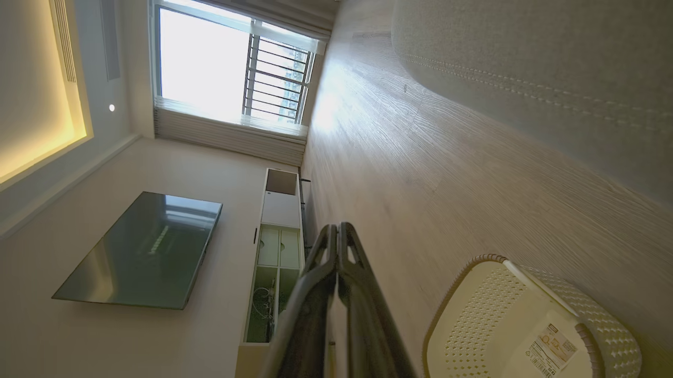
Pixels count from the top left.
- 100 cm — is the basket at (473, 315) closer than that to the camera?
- Yes
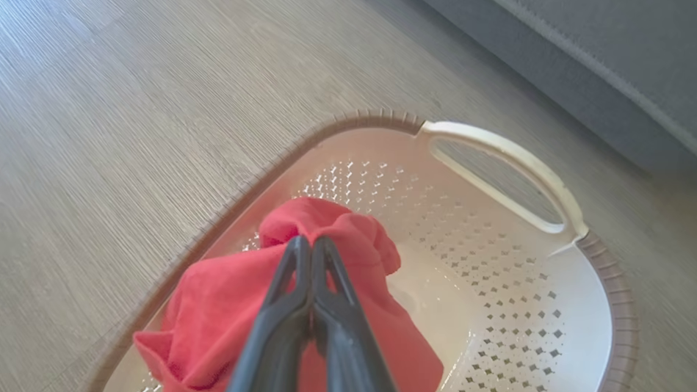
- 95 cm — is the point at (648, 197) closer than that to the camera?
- Yes
